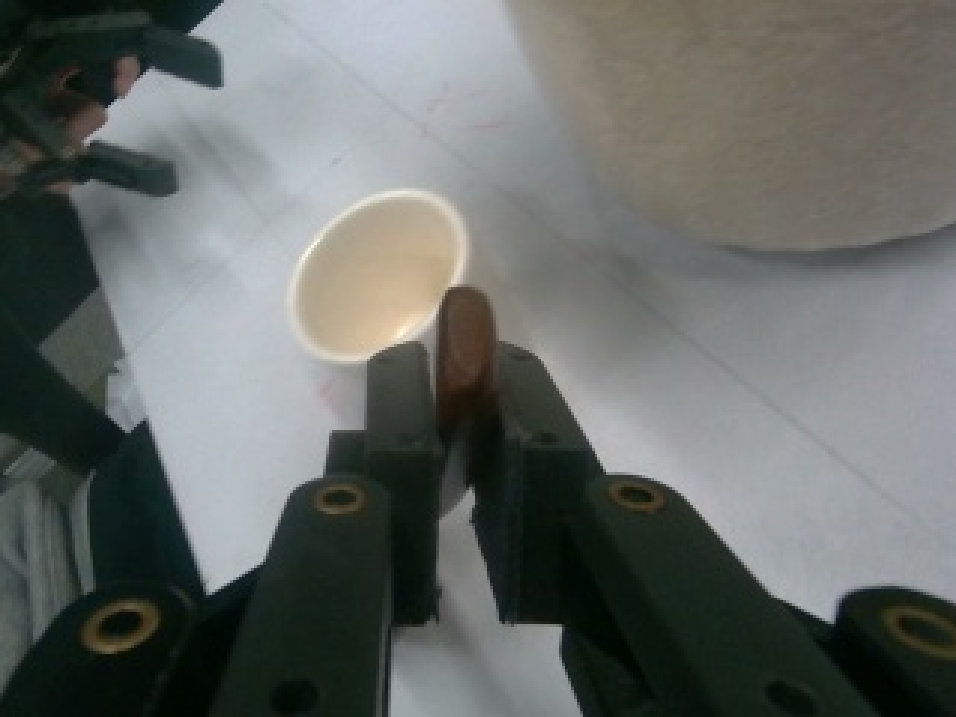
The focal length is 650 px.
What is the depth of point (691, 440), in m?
0.201
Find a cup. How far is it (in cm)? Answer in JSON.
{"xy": [380, 279], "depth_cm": 23.9}
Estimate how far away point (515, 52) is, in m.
0.316
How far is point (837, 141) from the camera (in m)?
0.146
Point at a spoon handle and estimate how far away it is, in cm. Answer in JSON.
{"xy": [464, 357], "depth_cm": 9.0}
